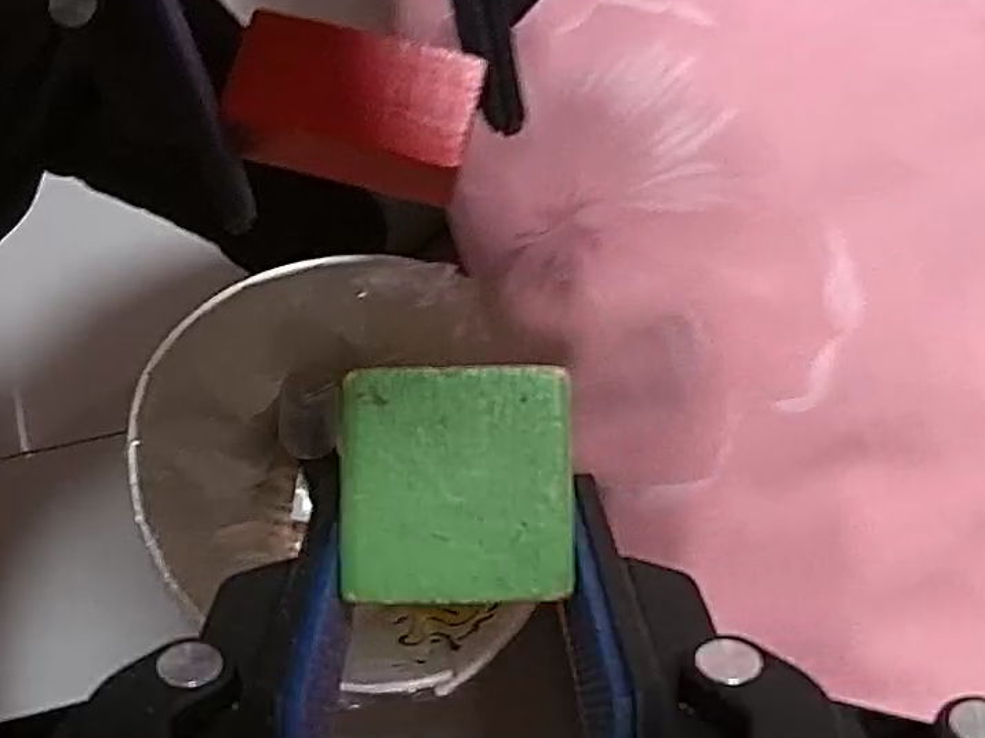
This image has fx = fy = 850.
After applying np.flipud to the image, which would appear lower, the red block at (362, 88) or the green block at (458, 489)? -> the red block
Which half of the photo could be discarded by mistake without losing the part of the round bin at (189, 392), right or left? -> right
